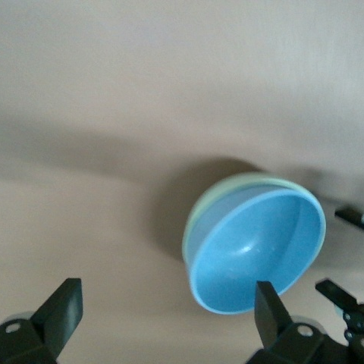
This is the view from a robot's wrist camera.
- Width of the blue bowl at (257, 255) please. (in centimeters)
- 13.2 centimeters
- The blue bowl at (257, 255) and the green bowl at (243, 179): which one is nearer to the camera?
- the green bowl
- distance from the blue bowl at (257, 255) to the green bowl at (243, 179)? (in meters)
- 0.105 meters
